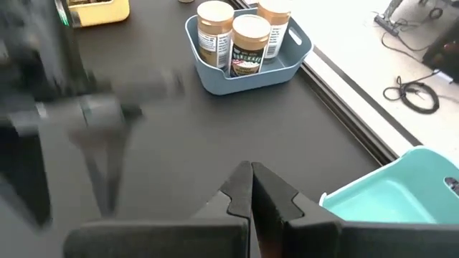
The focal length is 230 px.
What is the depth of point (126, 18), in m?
0.519
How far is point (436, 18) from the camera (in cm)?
236.8
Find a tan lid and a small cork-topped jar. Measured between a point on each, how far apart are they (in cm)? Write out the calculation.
Tan lid: at (216, 11), depth: about 36.5 cm
Small cork-topped jar: at (251, 25), depth: about 35.3 cm
Difference across the image: about 6.1 cm
Depth difference = 36.5 - 35.3 = 1.2 cm
Total distance = sqrt(difference across the image^2 + depth difference^2) = sqrt(6.1^2 + 1.2^2) = 6.2 cm
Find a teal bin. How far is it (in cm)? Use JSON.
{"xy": [404, 193], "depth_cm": 34.0}
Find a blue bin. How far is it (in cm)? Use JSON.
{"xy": [277, 72], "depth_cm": 40.3}
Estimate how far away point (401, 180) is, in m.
0.341
